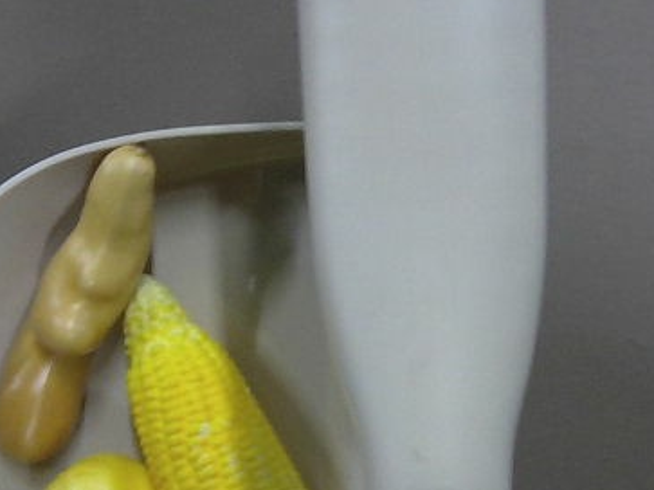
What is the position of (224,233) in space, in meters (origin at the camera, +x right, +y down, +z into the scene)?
(-0.039, -0.005, 0.322)

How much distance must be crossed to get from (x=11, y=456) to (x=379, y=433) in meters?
0.23

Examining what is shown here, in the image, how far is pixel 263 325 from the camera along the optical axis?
0.32m

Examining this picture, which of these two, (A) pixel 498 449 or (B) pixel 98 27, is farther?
(B) pixel 98 27

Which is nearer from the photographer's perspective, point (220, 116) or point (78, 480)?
point (78, 480)

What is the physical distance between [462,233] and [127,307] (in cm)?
20.3

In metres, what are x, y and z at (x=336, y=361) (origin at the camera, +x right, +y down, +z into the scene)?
(0.001, 0.018, 0.131)

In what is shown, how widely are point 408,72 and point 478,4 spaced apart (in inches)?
0.57

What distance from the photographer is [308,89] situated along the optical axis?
0.13 m

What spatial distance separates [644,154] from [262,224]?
0.494 feet

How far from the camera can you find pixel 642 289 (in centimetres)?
32.6

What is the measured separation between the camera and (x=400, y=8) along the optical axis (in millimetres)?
121

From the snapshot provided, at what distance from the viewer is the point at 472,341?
4.89 inches

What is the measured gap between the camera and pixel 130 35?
35.1 cm

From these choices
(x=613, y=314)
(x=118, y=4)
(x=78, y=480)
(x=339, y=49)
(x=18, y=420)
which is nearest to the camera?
(x=339, y=49)

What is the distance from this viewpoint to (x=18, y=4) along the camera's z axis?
1.178 feet

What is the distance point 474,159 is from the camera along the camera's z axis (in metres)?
0.12

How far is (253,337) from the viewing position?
1.058 feet

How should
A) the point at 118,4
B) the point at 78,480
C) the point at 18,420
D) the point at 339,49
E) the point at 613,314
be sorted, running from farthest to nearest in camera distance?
the point at 118,4, the point at 613,314, the point at 18,420, the point at 78,480, the point at 339,49

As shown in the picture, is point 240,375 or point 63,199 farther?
point 63,199

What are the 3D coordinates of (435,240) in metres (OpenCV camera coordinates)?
(0.016, -0.001, 0.123)

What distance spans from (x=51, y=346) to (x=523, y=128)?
223 mm

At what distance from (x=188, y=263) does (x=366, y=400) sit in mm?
204
